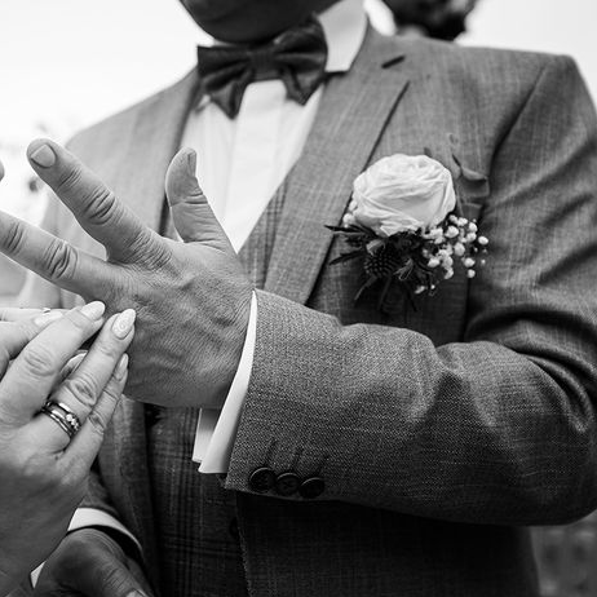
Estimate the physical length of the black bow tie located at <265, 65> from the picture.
Approximately 10.6 cm.
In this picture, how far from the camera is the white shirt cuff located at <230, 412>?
The camera is 77.5 cm from the white shirt cuff located at <230, 412>.
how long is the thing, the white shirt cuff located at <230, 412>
Around 11.9 cm, longest side.
